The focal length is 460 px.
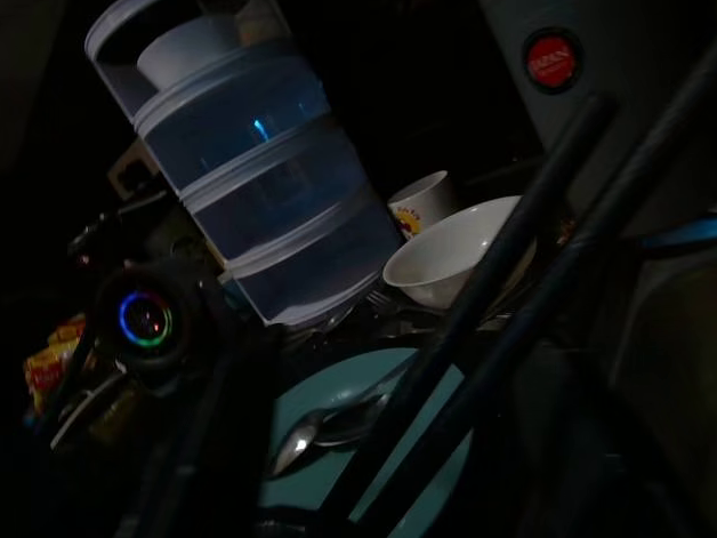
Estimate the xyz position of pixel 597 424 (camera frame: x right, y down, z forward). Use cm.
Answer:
(3.8, 2.5, 7.3)

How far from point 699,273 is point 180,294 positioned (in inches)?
21.22

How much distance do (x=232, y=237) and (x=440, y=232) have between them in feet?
0.860

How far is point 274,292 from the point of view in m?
0.603

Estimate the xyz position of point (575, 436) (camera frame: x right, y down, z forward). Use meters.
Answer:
(0.036, 0.028, 0.077)

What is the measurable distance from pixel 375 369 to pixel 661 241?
0.264 meters

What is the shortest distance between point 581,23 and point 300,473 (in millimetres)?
375

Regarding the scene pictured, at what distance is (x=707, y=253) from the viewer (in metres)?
0.357

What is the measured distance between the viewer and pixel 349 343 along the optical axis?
18.44 inches

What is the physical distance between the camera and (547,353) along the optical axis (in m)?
0.093

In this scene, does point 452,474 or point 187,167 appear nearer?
point 452,474

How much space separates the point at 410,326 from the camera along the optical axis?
431 mm

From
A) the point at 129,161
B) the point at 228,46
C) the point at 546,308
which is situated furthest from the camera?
the point at 129,161

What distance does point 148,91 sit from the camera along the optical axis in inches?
20.62

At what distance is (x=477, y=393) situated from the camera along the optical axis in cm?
8.5

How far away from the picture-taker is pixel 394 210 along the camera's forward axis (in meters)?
0.573

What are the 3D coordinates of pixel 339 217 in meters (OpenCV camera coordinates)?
(-0.023, -0.063, 0.550)

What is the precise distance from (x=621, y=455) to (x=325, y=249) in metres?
0.505

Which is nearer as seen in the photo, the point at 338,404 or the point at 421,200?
the point at 338,404

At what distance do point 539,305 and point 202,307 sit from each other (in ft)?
1.878

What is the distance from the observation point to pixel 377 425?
98 mm

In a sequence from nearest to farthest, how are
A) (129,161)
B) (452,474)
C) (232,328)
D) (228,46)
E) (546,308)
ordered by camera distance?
(546,308) < (452,474) < (228,46) < (232,328) < (129,161)

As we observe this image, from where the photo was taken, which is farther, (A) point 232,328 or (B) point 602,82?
(A) point 232,328
